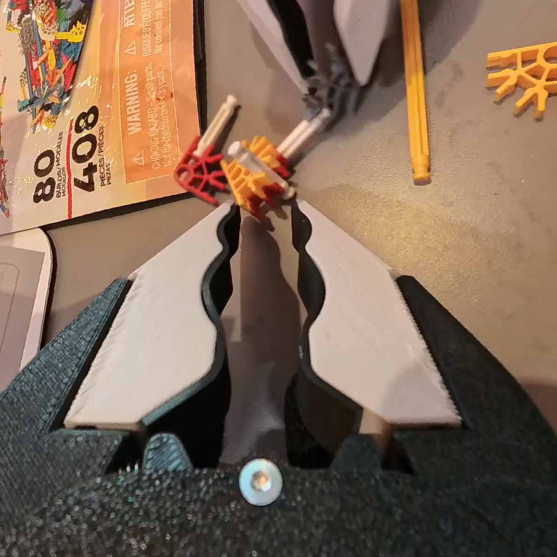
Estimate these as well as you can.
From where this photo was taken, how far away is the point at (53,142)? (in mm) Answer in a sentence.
The point at (53,142) has a depth from the camera of 207 millimeters.
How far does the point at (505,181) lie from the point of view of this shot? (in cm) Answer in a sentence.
The depth of the point at (505,181) is 12.5 centimeters.
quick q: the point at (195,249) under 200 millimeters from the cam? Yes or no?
yes
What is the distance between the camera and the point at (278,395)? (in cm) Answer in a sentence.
The distance from the camera to the point at (278,395) is 15.0 centimeters.
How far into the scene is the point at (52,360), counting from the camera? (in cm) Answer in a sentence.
The point at (52,360) has a depth from the camera of 7.4 centimeters.
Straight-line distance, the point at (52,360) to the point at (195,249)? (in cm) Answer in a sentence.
The estimated distance from the point at (195,249) to the point at (52,360) is 4.4 centimeters.
